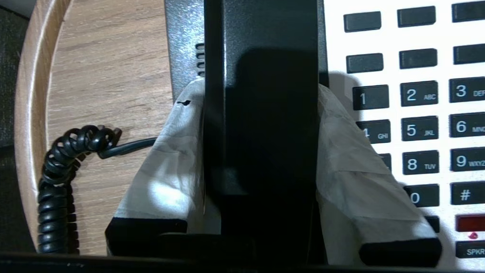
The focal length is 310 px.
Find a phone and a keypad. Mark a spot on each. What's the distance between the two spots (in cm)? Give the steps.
Phone: pixel (439, 39), depth ~ 14.9 cm
Keypad: pixel (420, 127), depth ~ 14.8 cm
Difference in the image plane ~ 4.4 cm
Depth difference = 14.9 - 14.8 = 0.1 cm
Distance = sqrt(difference in the image plane**2 + depth difference**2) = sqrt(4.4**2 + 0.1**2) = 4.4 cm
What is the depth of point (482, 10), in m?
0.147
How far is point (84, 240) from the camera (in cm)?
18.6
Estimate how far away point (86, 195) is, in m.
0.188
